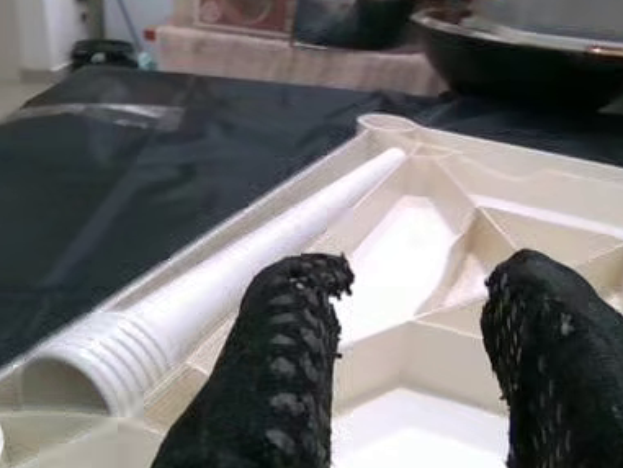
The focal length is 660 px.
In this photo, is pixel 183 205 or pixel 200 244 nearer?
pixel 200 244

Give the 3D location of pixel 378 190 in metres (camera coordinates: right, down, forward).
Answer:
(0.044, -0.028, 0.433)

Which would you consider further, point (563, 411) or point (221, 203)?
point (221, 203)

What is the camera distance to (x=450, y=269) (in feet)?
1.16

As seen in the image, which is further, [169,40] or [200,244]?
[169,40]

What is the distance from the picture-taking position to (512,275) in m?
0.09

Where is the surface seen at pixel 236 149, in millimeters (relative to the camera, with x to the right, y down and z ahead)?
(-61, -70, 557)

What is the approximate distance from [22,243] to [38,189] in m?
0.08

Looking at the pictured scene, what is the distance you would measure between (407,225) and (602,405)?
365 millimetres

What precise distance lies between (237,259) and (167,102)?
40.2 centimetres

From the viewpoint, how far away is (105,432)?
204mm

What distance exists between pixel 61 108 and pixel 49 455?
19.22 inches

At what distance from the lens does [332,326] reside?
0.286 ft

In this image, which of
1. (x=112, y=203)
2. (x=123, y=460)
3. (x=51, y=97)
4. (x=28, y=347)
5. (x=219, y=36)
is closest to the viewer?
(x=123, y=460)

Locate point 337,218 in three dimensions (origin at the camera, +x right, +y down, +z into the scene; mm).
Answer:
(16, -9, 385)

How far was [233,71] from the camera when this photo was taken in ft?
3.53

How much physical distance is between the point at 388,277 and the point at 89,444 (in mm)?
199

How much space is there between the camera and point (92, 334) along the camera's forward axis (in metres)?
0.23

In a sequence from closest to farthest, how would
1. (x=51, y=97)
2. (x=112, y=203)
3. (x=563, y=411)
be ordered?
1. (x=563, y=411)
2. (x=112, y=203)
3. (x=51, y=97)

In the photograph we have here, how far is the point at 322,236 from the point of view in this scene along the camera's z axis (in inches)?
14.26

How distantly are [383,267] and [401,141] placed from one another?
0.19m

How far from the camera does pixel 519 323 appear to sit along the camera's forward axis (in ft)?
0.28

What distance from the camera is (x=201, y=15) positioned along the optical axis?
1.08 metres
